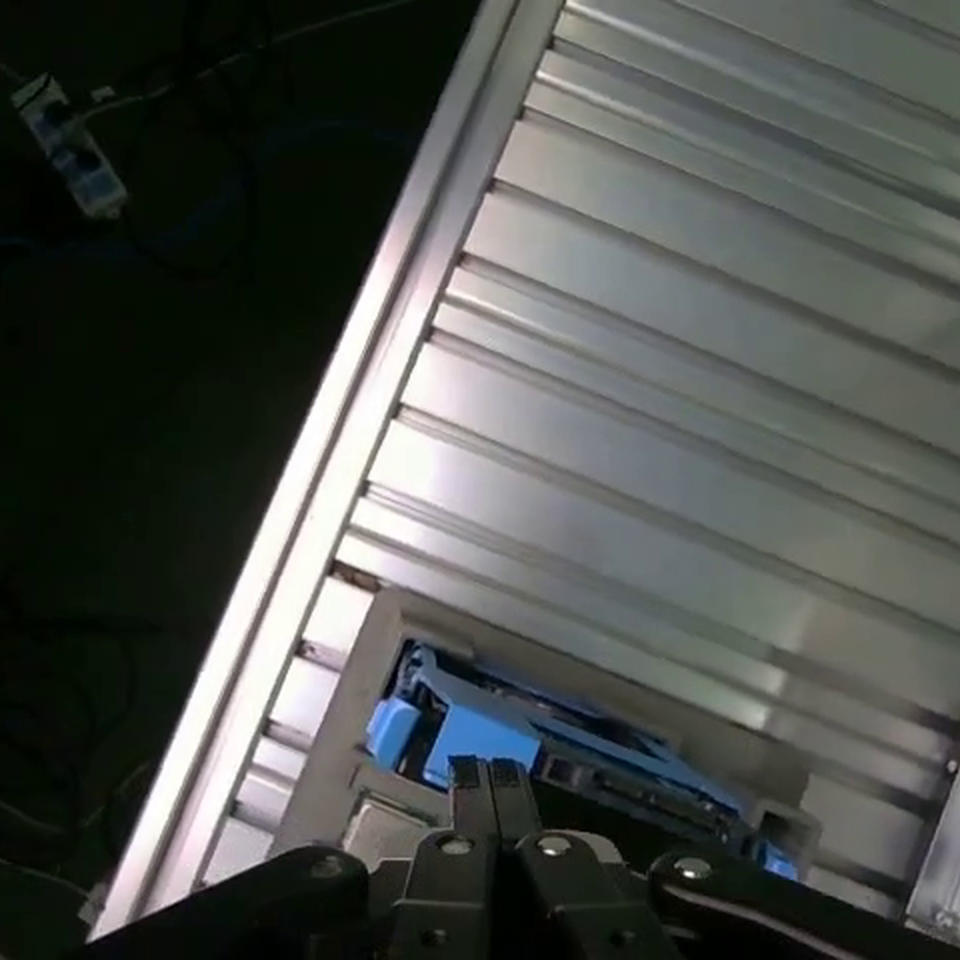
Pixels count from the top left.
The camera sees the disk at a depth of 24 cm.
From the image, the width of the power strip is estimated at 8 cm.
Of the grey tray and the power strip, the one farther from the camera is the power strip.
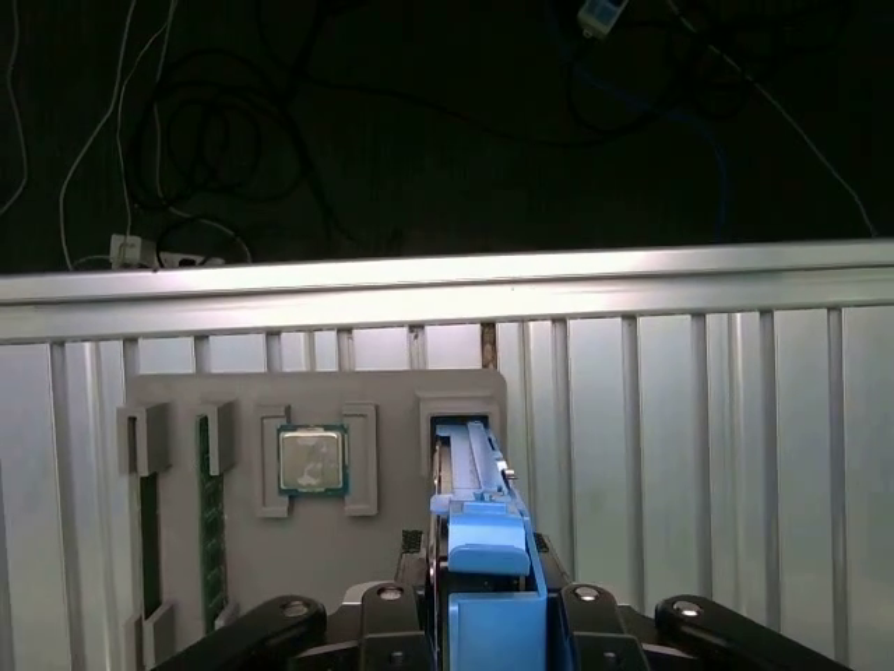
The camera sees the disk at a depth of 17 cm.
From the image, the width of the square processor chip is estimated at 4 cm.
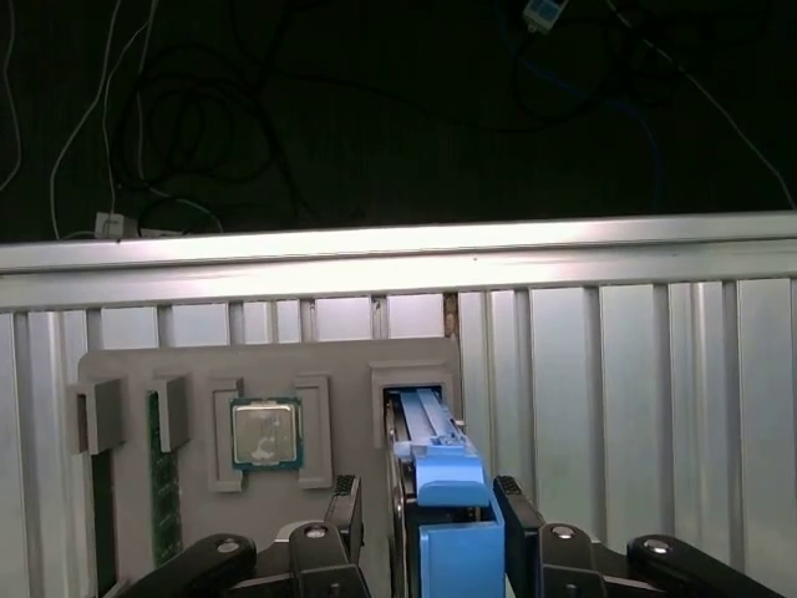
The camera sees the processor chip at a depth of 25 cm.
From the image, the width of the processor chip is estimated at 4 cm.
